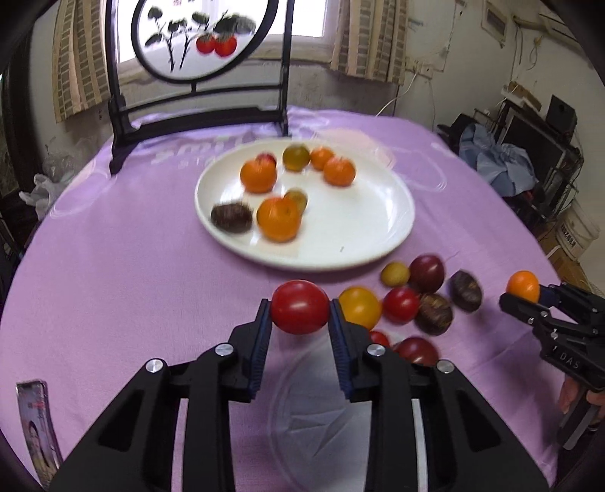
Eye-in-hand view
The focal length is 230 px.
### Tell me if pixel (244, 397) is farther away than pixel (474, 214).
No.

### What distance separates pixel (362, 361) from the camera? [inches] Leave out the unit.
2.9

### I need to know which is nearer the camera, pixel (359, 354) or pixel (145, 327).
pixel (359, 354)

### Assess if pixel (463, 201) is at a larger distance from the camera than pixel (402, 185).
Yes.

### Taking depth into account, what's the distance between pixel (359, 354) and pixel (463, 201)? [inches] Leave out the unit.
14.9

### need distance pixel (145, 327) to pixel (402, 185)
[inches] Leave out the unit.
13.0

